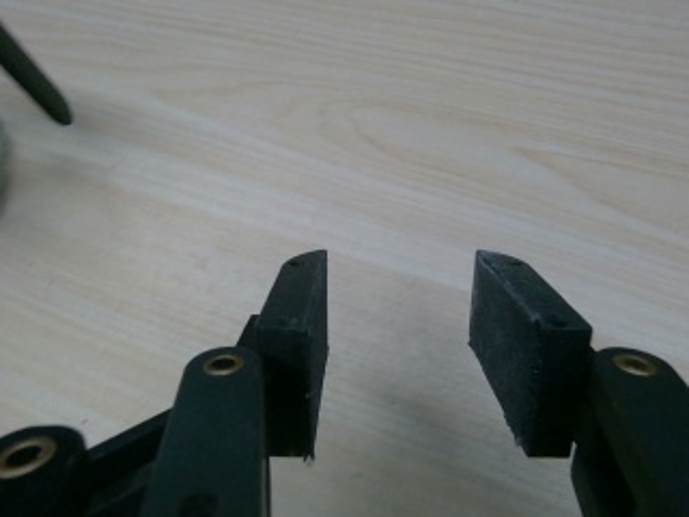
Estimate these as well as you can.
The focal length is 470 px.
farther from camera: pixel (556, 390) or pixel (20, 117)? Answer in JSON.
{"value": "pixel (20, 117)"}
At what distance from the camera does pixel (67, 354) appear, in inches? Answer in JSON.
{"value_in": 5.6}
Estimate the distance from the camera to pixel (485, 192). [inches] Answer in JSON.
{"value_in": 6.6}
Check the photo: how much farther is pixel (20, 182) than pixel (261, 332), in inches? Answer in JSON.
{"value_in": 4.5}
How far away does pixel (420, 151) sit from the point where this was shot, in inches? Answer in JSON.
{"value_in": 7.2}
How far apart are pixel (261, 332) and pixel (20, 182) in real space, point to point, in inches? Answer in JSON.
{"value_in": 6.6}
